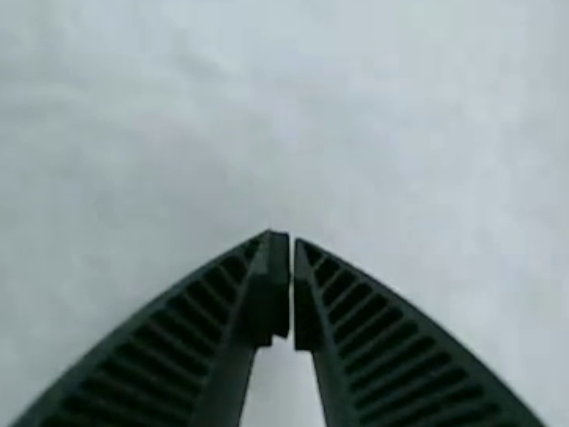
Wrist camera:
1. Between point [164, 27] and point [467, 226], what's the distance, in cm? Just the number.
7.0
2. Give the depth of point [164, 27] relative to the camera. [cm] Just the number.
13.8
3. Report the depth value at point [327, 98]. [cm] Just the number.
13.5
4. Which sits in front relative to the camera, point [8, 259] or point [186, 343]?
point [186, 343]
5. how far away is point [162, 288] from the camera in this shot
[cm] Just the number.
14.2
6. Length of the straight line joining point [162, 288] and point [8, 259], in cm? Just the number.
3.1
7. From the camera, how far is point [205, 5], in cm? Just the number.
13.7
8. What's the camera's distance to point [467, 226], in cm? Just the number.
13.3
